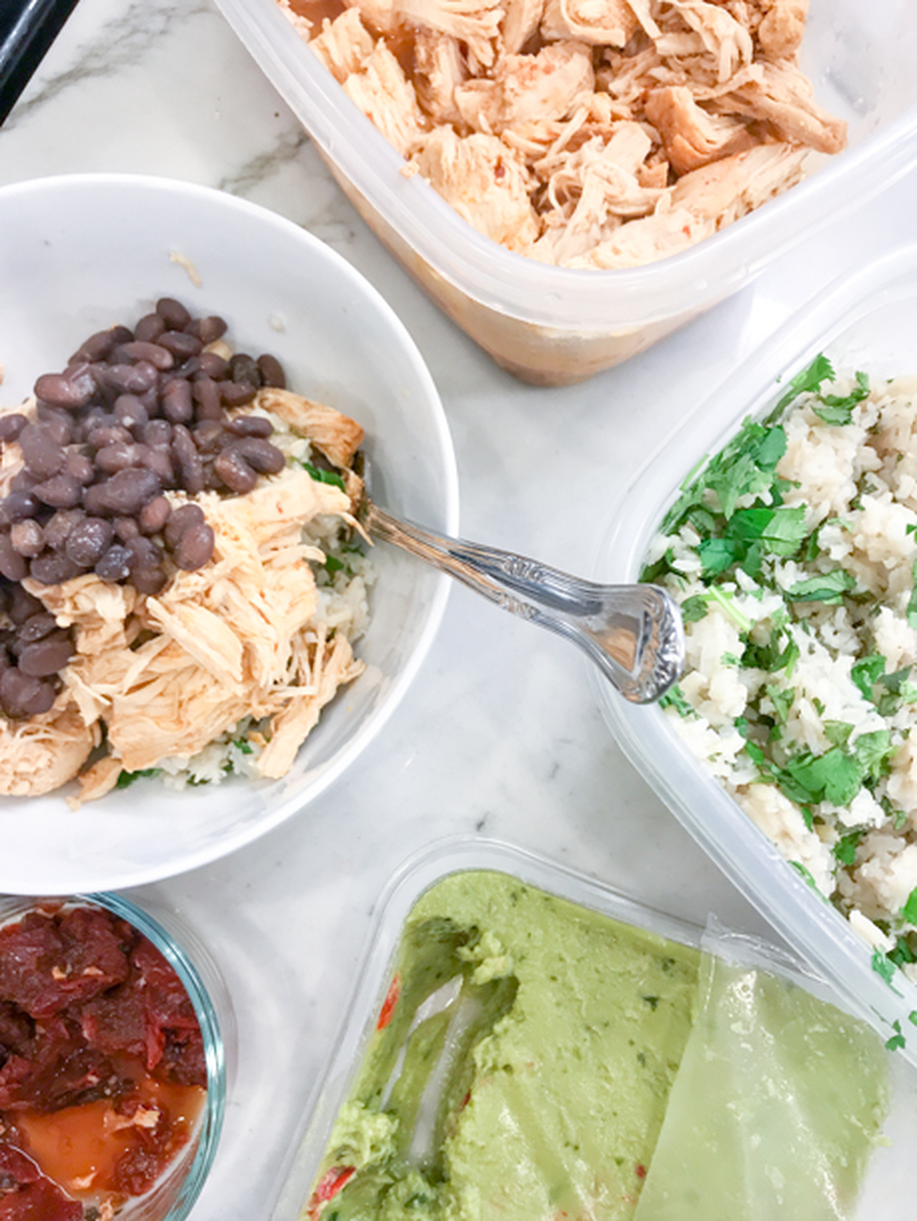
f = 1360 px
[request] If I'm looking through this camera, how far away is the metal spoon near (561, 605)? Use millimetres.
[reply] 352 mm
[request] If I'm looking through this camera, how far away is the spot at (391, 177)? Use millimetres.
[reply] 364 mm
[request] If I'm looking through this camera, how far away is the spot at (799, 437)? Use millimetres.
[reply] 402 mm
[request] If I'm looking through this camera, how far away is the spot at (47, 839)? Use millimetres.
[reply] 385 mm
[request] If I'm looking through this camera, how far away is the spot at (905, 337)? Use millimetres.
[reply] 423 mm
